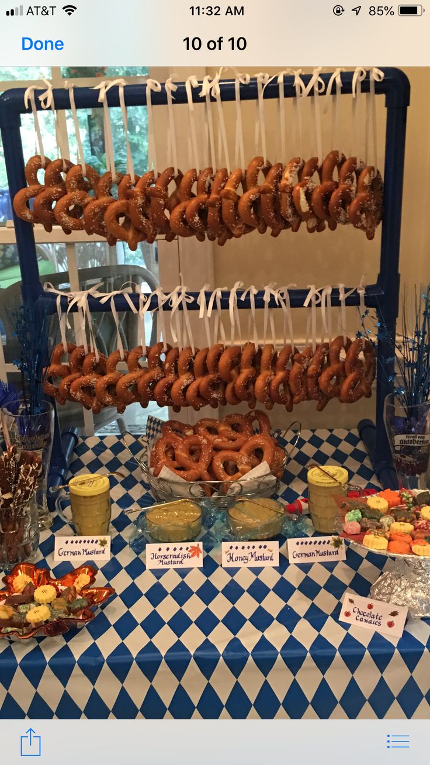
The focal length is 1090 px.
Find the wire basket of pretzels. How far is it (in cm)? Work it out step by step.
Pixel: (213, 457)
Endpoints: (135, 459), (291, 456)
Size in pixels = √((291 − 135)² + (459 − 456)²) = 156 px
Real size ≈ 28.9 cm
Depth = focal length × real size / size in pixels = 1090 × 28.9 / 156 = 201.9 cm
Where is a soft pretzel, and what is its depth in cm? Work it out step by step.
Pixel: (307, 196)
Endpoints: (308, 160), (309, 233)
Size in pixels = √((309 − 308)² + (233 − 160)²) = 73 px
Real size ≈ 12.7 cm
Depth = focal length × real size / size in pixels = 1090 × 12.7 / 73 = 189.6 cm
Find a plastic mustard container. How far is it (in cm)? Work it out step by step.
Pixel: (325, 495)
Endpoints: (321, 531), (330, 465)
Size in pixels = √((330 − 321)² + (531 − 465)²) = 67 px
Real size ≈ 11.5 cm
Depth = focal length × real size / size in pixels = 1090 × 11.5 / 67 = 187.1 cm
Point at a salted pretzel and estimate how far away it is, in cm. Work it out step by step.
Pixel: (327, 188)
Endpoints: (322, 220), (333, 151)
Size in pixels = √((333 − 322)² + (220 − 151)²) = 70 px
Real size ≈ 12.0 cm
Depth = focal length × real size / size in pixels = 1090 × 12.0 / 70 = 186.9 cm
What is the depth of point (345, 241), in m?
2.343
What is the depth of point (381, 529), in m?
1.717
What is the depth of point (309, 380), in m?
2.005
